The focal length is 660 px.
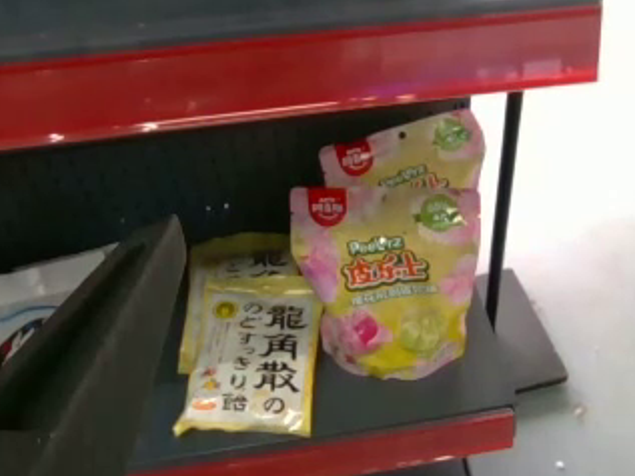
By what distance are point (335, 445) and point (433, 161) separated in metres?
0.294

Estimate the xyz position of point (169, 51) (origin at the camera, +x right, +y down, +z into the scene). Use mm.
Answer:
(-70, -90, 331)

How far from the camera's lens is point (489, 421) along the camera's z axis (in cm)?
64.4

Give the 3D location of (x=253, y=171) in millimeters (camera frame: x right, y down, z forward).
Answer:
(-73, -78, 798)

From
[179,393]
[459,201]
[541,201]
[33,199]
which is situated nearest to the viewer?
[459,201]

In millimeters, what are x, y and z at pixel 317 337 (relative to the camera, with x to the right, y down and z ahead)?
(2, 107, 708)

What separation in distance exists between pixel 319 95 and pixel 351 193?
265mm

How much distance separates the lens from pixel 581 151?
5.809 feet

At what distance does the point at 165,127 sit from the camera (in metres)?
0.341

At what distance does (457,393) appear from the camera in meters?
0.661

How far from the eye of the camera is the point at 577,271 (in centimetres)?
150.5

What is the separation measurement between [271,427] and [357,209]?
22.7cm

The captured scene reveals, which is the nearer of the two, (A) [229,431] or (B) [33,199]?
(A) [229,431]

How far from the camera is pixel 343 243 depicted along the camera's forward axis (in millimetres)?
603

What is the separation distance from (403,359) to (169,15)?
42.6 cm

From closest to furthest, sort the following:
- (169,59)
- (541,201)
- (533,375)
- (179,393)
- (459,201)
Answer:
(169,59) → (459,201) → (179,393) → (533,375) → (541,201)

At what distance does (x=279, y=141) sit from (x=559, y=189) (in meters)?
1.134

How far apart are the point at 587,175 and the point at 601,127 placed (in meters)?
0.208

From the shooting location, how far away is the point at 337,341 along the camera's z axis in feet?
2.189

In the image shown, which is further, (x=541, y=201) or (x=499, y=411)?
(x=541, y=201)

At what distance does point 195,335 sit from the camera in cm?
72.3

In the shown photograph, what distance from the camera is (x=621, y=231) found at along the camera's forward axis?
62.10 inches

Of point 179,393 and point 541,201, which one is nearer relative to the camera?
point 179,393
